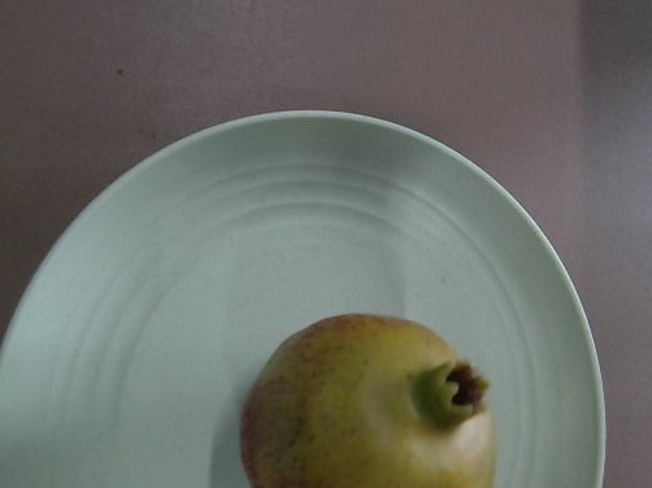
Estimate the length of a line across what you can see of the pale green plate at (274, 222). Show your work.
Real size ≈ 21.3 cm
Edge pixels: (16, 314), (583, 314)
Size in the image = 583 − 16 = 567 px
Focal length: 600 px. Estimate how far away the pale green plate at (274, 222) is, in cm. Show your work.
Depth = focal length × real size / size in the image = 600 × 21.3 / 567 = 22.5 cm
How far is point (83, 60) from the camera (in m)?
0.235
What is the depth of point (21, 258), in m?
0.218
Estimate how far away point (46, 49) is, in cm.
23.2
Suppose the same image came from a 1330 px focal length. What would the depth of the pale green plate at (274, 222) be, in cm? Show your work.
Depth = focal length × real size / size in the image = 1330 × 21.3 / 567 = 50.0 cm
